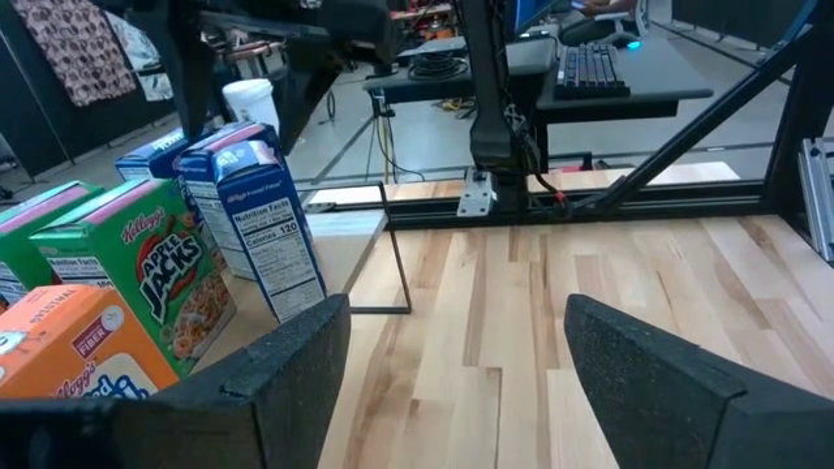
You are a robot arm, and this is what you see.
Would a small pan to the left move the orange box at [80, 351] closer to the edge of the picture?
no

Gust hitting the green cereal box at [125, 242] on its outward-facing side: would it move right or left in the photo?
right

